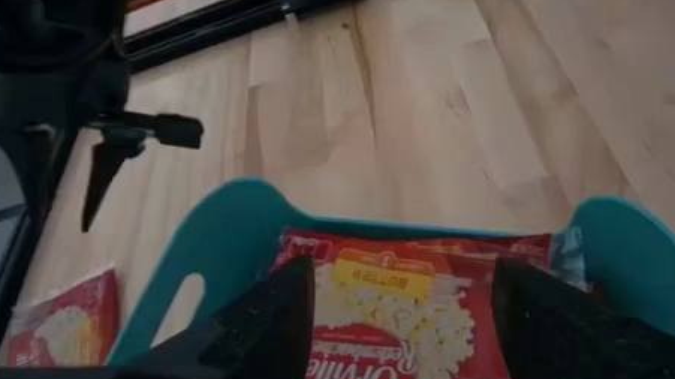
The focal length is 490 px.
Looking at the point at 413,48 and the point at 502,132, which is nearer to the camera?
the point at 502,132

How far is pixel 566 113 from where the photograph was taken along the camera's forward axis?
40.1cm

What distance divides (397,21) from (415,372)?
439 millimetres

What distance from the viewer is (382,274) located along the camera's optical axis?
0.27 meters

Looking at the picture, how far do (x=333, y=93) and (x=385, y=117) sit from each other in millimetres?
77

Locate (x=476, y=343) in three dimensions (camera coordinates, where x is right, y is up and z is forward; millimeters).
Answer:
(67, -74, 228)

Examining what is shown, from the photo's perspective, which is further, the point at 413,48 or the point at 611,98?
the point at 413,48

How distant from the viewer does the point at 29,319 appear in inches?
18.39

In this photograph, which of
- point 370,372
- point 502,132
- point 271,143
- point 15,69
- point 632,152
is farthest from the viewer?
point 271,143

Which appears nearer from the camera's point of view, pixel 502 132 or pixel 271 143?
pixel 502 132

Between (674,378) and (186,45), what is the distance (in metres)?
0.70

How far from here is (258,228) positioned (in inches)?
13.30

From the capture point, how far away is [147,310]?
11.32 inches

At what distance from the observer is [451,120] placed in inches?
17.40

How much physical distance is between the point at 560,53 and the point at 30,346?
1.798 ft

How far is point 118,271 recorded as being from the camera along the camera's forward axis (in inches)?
18.64

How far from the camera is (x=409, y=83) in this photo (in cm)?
49.1

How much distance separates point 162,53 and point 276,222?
1.480 ft

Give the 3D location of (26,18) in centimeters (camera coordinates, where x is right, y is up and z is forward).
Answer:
(-18.6, 10.2, 30.1)

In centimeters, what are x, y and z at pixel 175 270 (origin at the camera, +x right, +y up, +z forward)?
(-9.9, -5.0, 30.5)

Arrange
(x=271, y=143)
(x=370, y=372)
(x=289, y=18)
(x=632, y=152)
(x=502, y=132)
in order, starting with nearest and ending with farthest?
(x=370, y=372)
(x=632, y=152)
(x=502, y=132)
(x=271, y=143)
(x=289, y=18)

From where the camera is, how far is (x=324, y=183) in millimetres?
450

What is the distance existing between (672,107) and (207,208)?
36.3 centimetres
